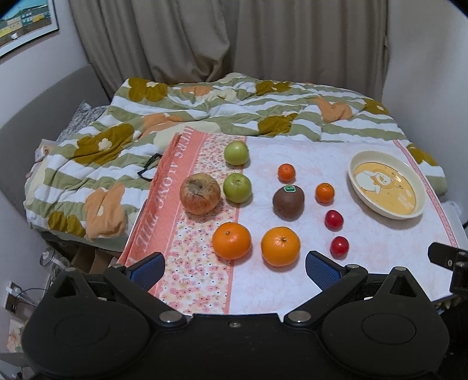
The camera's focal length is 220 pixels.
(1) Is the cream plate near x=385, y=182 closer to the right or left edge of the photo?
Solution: Right.
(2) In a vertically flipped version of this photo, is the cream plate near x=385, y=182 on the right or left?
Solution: Right.
